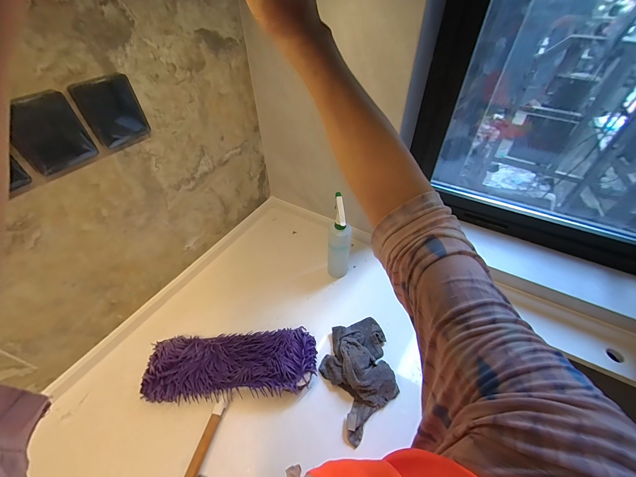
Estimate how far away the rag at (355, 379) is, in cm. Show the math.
Endpoints: (332, 328), (362, 436)
Actual size: about 26.3 cm
Size in pixels = sqrt((362 - 332)^2 + (436 - 328)^2) = 112 px
Focal length: about 270 px
Depth = focal length * actual size / size in pixels = 270 * 26.3 / 112 = 63.4 cm
